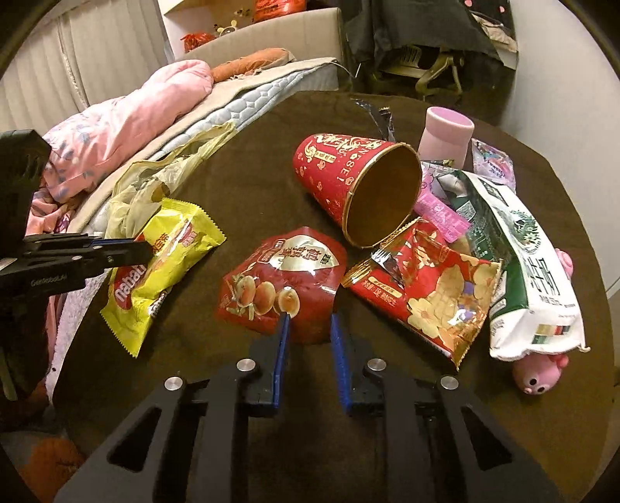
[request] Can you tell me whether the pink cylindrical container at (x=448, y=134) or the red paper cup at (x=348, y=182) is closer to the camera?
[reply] red paper cup
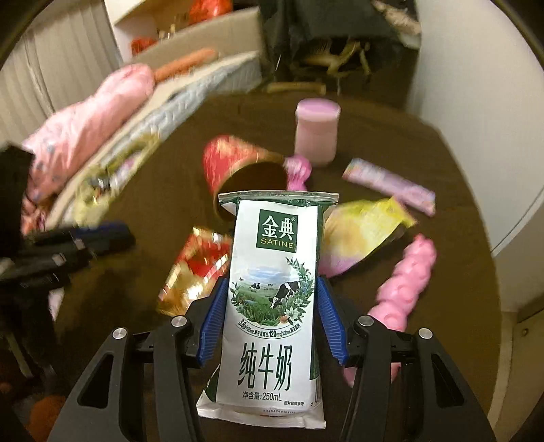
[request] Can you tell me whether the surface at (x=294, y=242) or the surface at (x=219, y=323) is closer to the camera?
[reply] surface at (x=219, y=323)
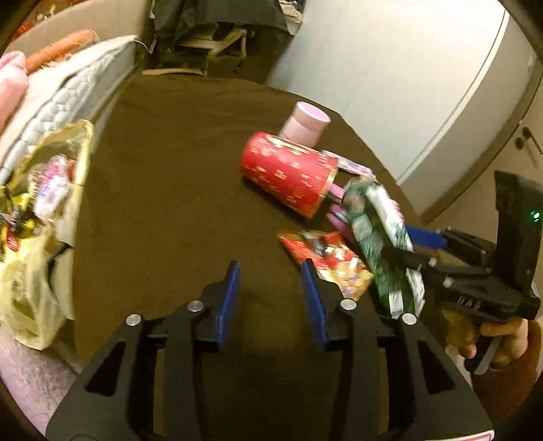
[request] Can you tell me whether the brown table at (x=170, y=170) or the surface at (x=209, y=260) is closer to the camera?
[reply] surface at (x=209, y=260)
